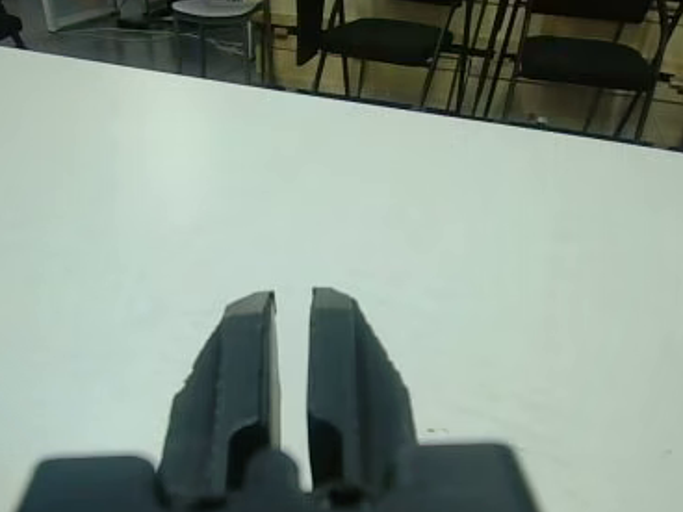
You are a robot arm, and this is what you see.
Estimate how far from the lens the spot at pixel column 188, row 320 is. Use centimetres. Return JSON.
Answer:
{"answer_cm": 29.1}
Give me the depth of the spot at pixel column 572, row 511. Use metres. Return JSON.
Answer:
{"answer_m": 0.213}
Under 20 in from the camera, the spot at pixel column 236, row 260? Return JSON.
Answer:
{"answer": true}
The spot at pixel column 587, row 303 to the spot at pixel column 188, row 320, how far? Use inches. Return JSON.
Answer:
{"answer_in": 9.0}
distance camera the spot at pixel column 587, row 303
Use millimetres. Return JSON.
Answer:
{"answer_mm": 331}
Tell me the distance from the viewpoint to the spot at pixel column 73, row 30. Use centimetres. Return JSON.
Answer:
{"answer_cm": 361.6}
